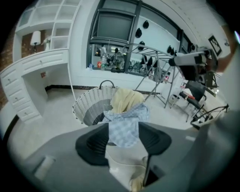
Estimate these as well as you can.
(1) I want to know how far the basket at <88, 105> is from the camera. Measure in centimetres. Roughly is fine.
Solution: Around 38 cm.
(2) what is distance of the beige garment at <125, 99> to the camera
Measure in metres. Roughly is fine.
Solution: Depth: 0.46 m.
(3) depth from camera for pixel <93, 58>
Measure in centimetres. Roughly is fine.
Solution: Maybe 120 cm.
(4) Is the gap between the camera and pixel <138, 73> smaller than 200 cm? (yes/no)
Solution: Yes.
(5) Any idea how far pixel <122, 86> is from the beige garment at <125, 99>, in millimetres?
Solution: 753 mm
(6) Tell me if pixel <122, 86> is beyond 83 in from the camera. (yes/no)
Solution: No.
